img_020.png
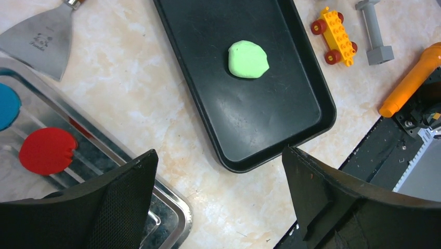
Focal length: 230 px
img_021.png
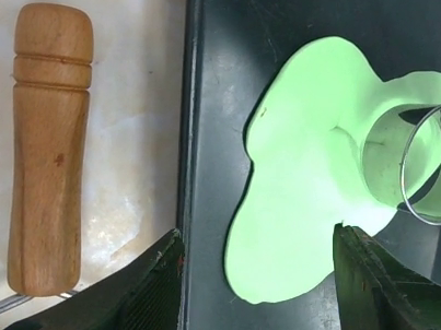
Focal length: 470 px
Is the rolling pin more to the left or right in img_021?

left

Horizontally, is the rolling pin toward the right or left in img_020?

right

